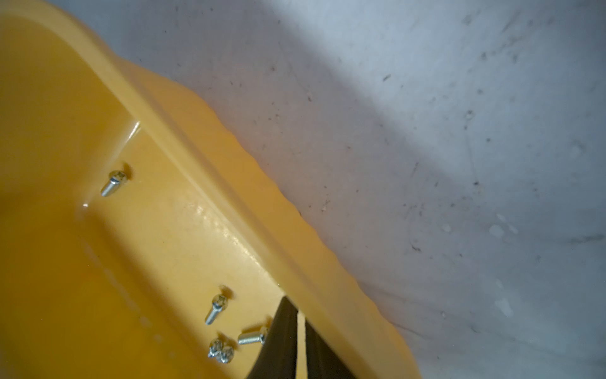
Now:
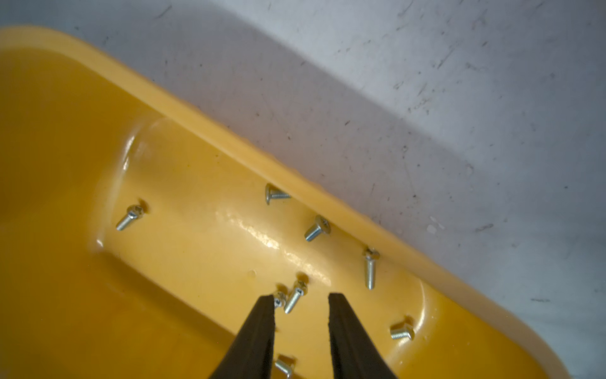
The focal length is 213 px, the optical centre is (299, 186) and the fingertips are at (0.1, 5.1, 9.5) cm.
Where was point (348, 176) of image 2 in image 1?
[383, 150]
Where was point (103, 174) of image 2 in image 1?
[102, 143]
